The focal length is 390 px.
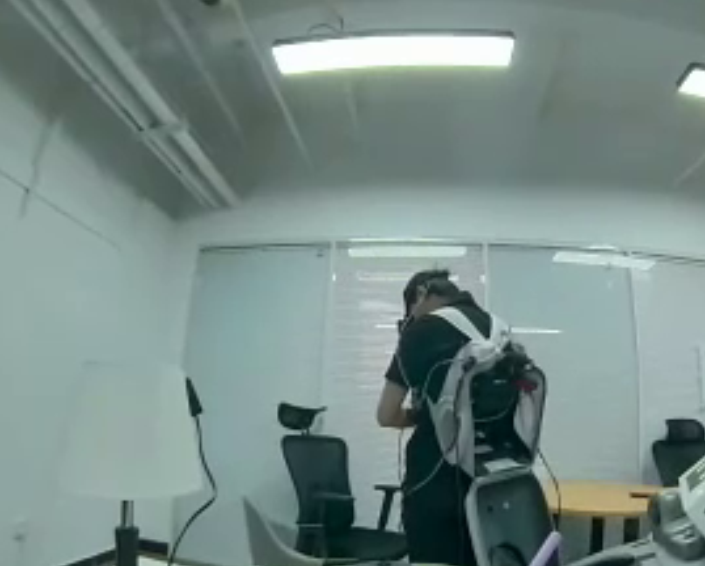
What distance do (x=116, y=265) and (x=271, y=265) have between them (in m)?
1.129

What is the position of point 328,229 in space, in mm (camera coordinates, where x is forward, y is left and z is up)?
(3119, 182, 420)

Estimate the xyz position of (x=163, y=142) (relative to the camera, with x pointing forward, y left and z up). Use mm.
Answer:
(2539, 1240, 962)

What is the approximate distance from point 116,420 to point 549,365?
2632 mm

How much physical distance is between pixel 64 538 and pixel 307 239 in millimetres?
2641

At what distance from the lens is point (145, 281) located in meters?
2.914

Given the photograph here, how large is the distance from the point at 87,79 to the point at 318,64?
1260 mm

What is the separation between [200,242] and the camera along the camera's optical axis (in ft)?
10.787

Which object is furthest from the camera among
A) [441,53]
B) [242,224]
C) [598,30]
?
[242,224]

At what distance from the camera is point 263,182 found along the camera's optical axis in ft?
11.150

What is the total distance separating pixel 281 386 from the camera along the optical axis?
2.740 metres

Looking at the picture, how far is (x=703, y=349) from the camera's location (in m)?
2.302

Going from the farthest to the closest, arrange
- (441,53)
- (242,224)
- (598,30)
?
(242,224), (598,30), (441,53)

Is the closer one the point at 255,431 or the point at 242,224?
the point at 255,431

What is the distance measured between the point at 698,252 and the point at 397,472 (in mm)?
2928

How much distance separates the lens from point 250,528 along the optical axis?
118.9 cm

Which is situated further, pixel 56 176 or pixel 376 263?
pixel 376 263

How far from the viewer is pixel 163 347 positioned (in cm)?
297.2

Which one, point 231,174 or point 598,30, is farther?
point 231,174

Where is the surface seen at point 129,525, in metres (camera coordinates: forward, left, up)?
(0.448, 0.322, -0.325)

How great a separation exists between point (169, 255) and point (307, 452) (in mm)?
2086

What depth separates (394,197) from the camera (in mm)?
3124

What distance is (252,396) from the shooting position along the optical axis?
9.019 ft
